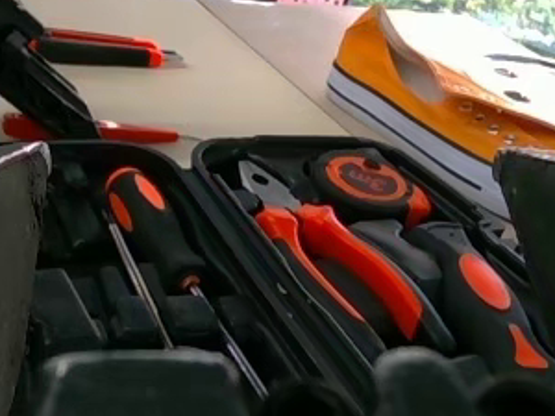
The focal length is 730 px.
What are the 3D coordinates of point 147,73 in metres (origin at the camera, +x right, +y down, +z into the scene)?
(-0.099, -0.103, 0.542)

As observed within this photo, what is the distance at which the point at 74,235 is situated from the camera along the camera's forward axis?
1.014ft

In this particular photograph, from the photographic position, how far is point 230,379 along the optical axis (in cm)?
5.3

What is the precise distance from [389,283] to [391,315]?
0.58 inches

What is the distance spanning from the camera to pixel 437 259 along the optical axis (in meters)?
0.344

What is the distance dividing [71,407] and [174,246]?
10.01 inches

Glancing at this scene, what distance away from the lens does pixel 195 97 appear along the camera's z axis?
1.689 feet

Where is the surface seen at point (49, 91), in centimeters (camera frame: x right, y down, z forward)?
(-12.2, -6.2, 37.9)

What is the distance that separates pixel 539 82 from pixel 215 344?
1.462ft

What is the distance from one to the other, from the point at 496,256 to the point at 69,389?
0.331m

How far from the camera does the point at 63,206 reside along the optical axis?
1.067 ft

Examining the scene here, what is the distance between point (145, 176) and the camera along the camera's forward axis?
35.3cm

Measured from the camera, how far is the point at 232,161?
1.267 ft

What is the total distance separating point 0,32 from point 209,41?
0.299 metres

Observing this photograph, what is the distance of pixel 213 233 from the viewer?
317 mm

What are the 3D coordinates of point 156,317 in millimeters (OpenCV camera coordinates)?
(-45, 40, 271)

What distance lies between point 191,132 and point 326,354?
0.735ft

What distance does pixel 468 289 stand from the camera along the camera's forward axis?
0.321 m
